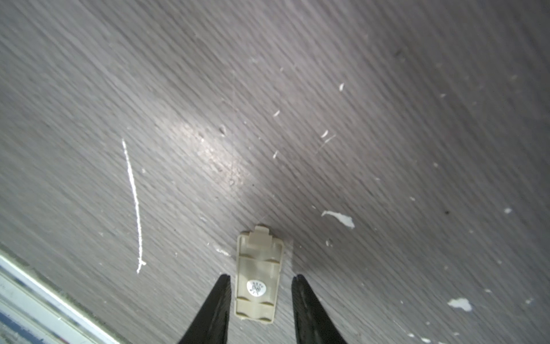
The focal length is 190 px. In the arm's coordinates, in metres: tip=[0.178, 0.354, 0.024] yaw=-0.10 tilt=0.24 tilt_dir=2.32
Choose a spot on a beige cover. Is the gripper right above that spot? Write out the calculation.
Beige cover: at (258, 261)
Where the gripper would land: (263, 268)
Offset right in the image: about -0.002 m
Offset up in the image: about 0.004 m
Image right, in the arm's axes = (cos(yaw), sin(yaw)) = (cos(-0.10), sin(-0.10)) = (0.995, -0.100)
Image up, in the arm's axes = (-sin(yaw), cos(yaw)) = (0.100, 0.995)
Move = offset right * image right + offset up * image up = -0.002 * (0.995, -0.100) + 0.004 * (0.100, 0.995) = (-0.002, 0.004) m
Goal = tip + move = (0.178, 0.354) + (-0.002, 0.004) = (0.176, 0.358) m
Length of the move = sqrt((-0.002)^2 + 0.004^2) = 0.004 m
Lined up (within 0.02 m)? 0.004 < 0.02, so yes
